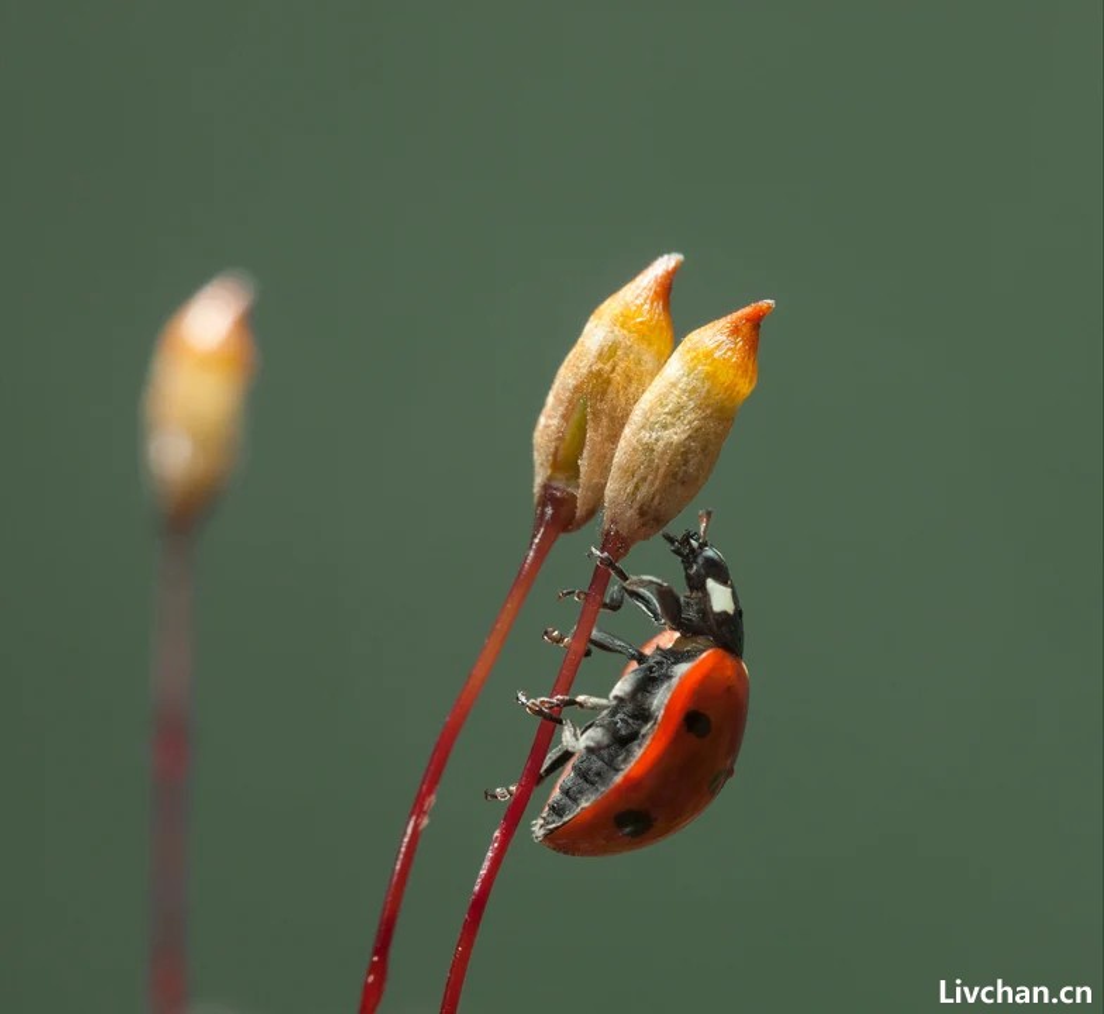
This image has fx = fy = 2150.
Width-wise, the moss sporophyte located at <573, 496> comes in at 0.1 in.
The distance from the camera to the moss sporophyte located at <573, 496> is 1.8 in.
